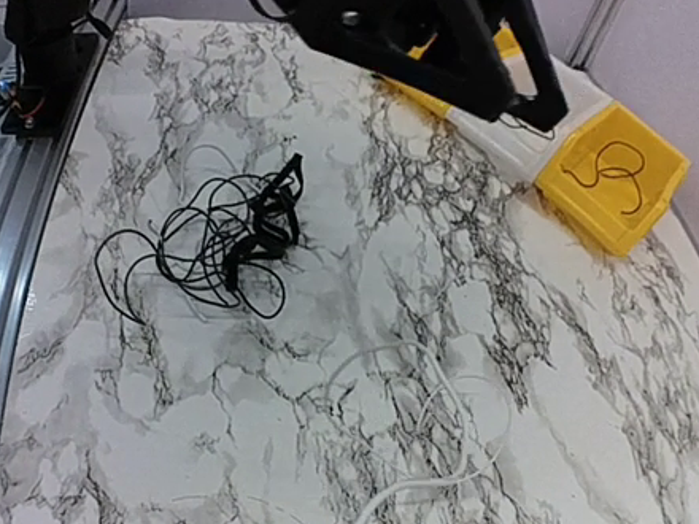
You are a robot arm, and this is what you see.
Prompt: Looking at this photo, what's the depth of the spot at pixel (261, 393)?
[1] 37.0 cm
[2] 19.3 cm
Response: [1] 37.0 cm

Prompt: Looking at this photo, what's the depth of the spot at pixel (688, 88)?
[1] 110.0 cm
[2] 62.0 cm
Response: [2] 62.0 cm

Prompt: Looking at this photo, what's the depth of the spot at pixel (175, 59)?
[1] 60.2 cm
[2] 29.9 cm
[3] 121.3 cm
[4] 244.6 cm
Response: [1] 60.2 cm

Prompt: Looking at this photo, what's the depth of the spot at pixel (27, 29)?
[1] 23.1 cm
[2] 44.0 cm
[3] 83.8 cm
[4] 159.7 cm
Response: [2] 44.0 cm

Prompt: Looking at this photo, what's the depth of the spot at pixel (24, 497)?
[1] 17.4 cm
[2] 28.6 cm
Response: [2] 28.6 cm

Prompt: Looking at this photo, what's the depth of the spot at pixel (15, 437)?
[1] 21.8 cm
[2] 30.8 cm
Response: [2] 30.8 cm

